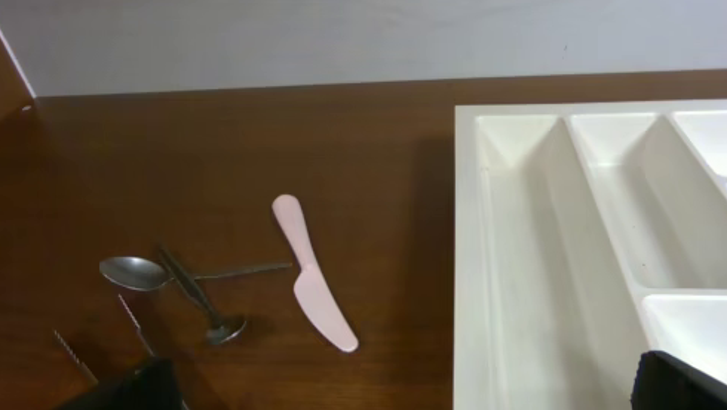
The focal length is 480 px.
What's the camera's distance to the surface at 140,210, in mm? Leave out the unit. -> 438
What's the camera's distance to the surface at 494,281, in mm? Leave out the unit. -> 319
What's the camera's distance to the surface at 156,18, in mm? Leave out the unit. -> 614
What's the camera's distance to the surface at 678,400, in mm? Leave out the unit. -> 75
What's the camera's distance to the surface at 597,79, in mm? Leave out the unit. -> 550
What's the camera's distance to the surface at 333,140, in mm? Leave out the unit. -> 501
